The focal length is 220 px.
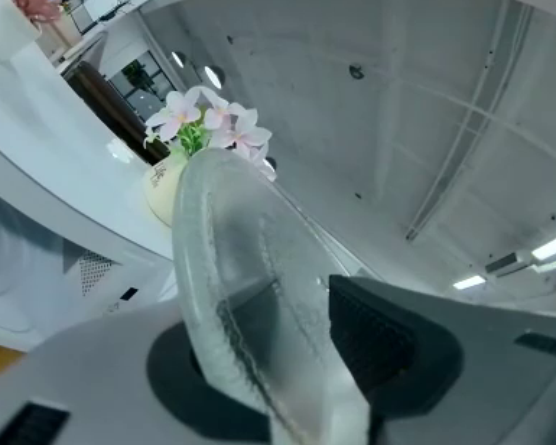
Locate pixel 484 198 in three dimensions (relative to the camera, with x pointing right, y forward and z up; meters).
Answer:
(2.627, 2.107, 0.163)

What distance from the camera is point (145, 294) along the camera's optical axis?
0.746 ft

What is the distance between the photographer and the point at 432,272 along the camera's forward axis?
412.0 centimetres

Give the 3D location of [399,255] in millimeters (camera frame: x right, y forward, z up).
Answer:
(2609, 4421, -801)

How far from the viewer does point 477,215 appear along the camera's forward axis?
7.891ft

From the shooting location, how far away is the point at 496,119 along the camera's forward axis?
1.27 m

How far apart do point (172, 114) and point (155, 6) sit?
490.8cm

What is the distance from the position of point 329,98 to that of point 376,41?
49.44 inches

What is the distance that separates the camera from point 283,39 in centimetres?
235.1

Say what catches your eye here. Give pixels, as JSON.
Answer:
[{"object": "plate", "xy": [247, 263]}]

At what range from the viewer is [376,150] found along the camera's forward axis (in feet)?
9.78

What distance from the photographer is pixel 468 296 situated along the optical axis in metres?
3.73

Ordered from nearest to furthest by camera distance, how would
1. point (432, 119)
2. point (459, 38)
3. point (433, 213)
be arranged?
1. point (459, 38)
2. point (432, 119)
3. point (433, 213)

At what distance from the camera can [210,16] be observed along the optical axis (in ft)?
8.97

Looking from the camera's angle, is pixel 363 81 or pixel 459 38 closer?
pixel 459 38

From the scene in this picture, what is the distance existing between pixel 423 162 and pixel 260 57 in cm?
311.6

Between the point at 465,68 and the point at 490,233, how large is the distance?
8.021ft

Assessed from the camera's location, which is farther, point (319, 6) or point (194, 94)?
point (319, 6)
